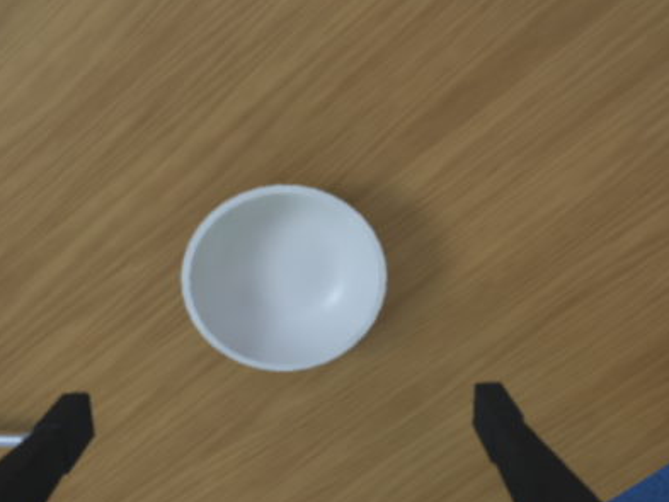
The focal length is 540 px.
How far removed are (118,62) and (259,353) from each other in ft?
0.42

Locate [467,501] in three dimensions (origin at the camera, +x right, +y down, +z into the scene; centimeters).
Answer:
(7.2, 13.6, 30.1)

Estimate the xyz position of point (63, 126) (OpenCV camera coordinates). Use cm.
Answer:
(-10.6, -4.9, 20.8)

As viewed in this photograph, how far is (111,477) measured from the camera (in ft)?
0.89

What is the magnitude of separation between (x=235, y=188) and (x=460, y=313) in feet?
0.39

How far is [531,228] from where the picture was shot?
0.24 metres

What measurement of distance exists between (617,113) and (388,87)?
0.10m

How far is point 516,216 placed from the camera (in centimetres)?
24.1

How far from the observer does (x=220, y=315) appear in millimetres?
228

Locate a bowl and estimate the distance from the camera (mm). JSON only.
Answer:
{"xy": [283, 278], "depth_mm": 237}

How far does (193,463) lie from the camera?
0.899 feet

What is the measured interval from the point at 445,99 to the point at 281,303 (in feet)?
0.36

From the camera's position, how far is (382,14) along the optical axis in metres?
0.20

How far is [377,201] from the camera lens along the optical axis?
0.761 ft

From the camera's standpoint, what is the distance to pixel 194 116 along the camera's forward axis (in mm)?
211
